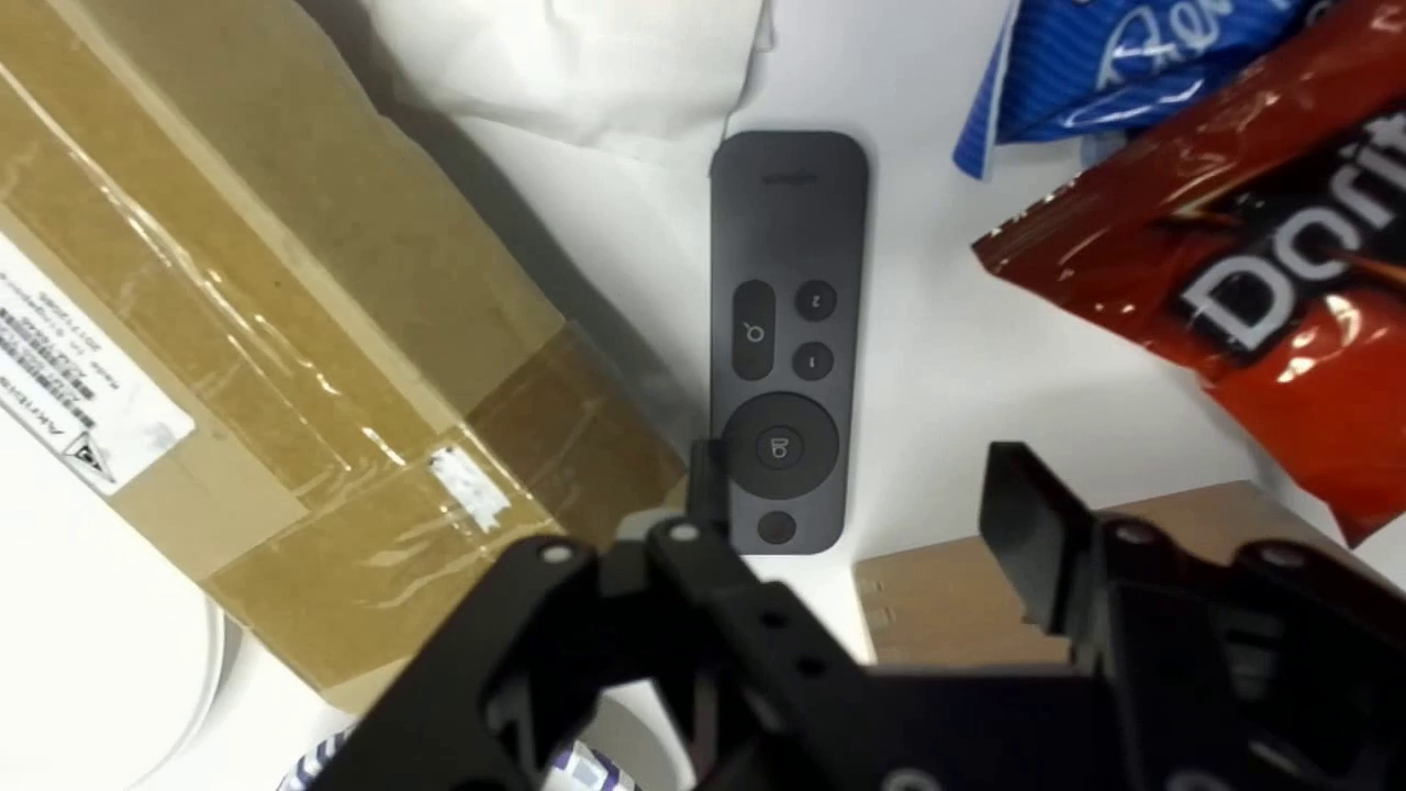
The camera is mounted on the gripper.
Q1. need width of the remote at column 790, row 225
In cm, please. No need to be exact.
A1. 5 cm

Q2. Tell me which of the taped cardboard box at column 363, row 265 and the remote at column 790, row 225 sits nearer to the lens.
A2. the taped cardboard box

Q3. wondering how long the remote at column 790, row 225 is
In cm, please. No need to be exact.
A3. 14 cm

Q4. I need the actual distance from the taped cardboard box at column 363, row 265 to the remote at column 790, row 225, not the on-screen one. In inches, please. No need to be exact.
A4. 5 in

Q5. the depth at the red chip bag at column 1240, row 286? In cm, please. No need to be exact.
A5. 18 cm

